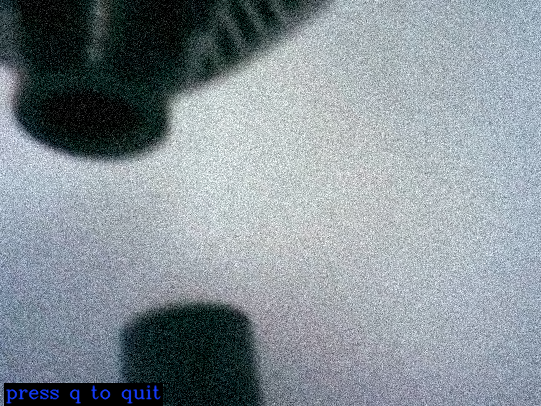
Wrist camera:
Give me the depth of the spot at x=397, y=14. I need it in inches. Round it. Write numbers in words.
five inches
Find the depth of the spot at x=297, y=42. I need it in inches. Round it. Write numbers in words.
six inches
